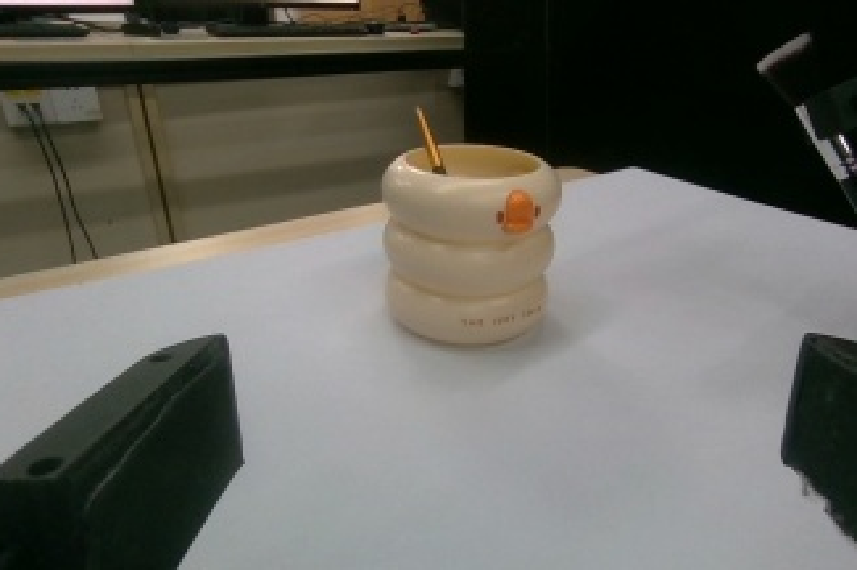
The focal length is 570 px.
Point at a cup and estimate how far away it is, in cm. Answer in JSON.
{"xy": [468, 241], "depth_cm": 30.1}
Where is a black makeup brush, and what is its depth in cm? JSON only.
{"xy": [787, 67], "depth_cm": 29.3}
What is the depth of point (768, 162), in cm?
104.2
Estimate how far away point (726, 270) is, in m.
0.444
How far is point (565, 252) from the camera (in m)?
0.467
